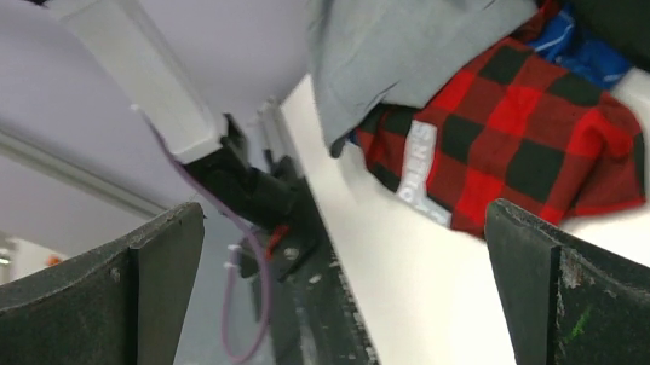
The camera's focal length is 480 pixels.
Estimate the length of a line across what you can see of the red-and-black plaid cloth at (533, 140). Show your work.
Real span ≈ 17.7 cm
Endpoints: (420, 209), (609, 95)
Span in pixels = √((609 - 420)² + (209 - 95)²) = 221 px
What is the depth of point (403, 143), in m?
0.439
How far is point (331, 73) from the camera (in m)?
0.544
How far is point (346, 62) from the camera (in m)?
0.523
